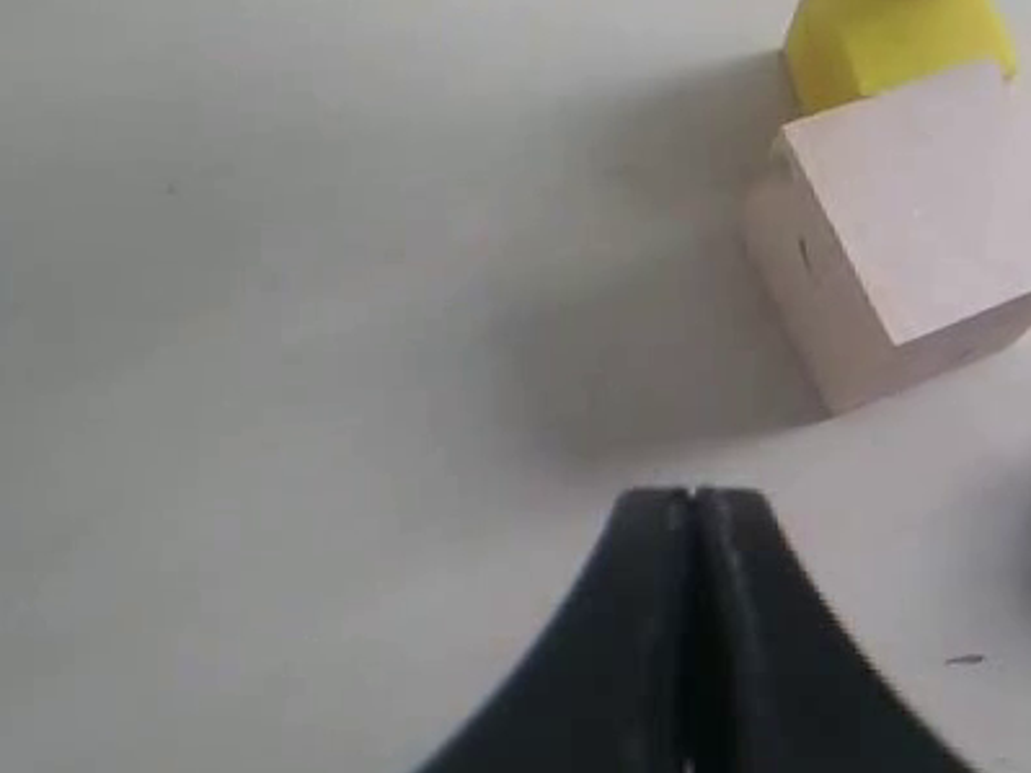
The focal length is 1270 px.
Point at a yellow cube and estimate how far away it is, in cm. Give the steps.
Pixel: (887, 19)
Opposite edges: (785, 40), (991, 3)
Span in the image = √((991 − 785)² + (40 − 3)²) = 209 px
Real span ≈ 7.9 cm
Distance = focal length × real span / span in the image = 1270 × 7.9 / 209 = 48.0 cm
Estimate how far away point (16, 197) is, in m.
0.45
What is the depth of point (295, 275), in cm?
44.9
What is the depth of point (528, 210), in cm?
47.1
